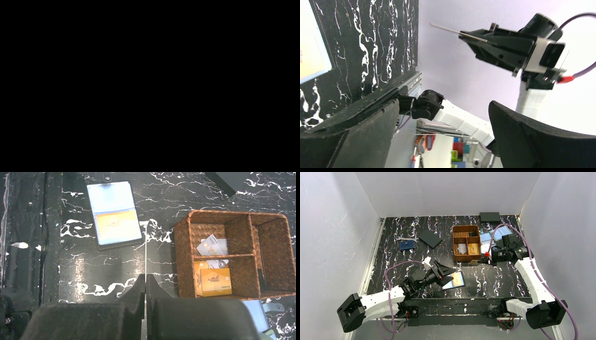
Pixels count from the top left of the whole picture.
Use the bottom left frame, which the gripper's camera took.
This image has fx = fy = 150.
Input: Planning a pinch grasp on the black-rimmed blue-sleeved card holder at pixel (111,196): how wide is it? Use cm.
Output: 9.6 cm
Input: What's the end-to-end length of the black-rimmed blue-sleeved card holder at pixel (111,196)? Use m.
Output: 0.147 m
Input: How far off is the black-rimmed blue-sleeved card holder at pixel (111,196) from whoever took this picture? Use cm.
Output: 34.5 cm
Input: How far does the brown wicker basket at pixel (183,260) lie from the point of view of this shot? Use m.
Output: 0.321 m
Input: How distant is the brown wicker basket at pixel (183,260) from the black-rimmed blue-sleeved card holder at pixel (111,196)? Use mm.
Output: 216 mm
